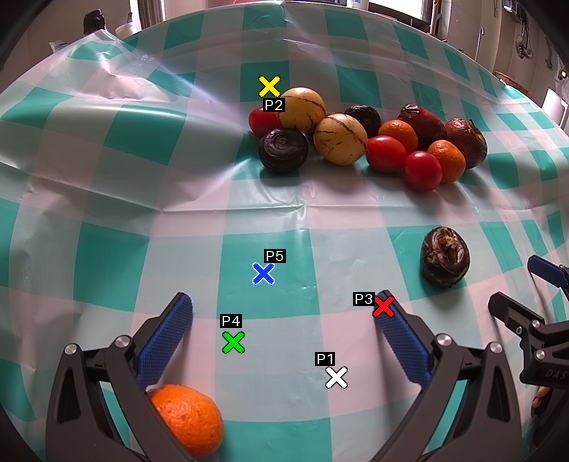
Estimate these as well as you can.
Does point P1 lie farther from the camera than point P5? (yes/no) no
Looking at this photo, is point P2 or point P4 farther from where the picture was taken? point P2
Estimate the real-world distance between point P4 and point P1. 2.2 inches
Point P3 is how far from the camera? 3.9 inches
